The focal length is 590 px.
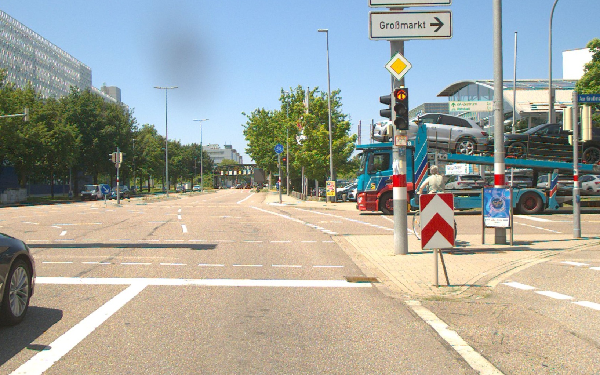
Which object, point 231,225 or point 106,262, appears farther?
point 231,225

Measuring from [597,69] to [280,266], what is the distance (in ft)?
71.3

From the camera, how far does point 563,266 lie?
1039 cm

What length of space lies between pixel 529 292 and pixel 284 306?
3407 mm

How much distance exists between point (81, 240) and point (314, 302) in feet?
29.8

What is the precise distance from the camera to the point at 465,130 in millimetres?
24389

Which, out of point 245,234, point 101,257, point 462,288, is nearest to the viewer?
point 462,288

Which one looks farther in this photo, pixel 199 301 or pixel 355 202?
pixel 355 202

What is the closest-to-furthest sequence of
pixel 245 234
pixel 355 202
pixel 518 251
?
pixel 518 251 → pixel 245 234 → pixel 355 202

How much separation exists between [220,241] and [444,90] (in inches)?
2361

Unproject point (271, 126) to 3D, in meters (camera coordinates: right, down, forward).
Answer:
(-3.49, -7.00, 70.84)

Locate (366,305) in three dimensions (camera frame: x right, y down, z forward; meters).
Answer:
(0.83, 1.39, 7.38)

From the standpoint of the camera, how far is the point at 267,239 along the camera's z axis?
1511cm

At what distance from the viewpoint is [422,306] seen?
24.0ft

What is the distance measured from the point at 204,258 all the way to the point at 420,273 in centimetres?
433

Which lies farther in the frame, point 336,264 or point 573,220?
point 573,220

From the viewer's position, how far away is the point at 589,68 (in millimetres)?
29303

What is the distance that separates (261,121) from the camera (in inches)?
2827

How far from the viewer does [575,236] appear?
49.6ft

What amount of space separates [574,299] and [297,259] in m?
5.05

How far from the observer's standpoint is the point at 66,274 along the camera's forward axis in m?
9.50

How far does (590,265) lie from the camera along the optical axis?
10.4m

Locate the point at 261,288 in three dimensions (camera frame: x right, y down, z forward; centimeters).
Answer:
(-55, 137, 839)
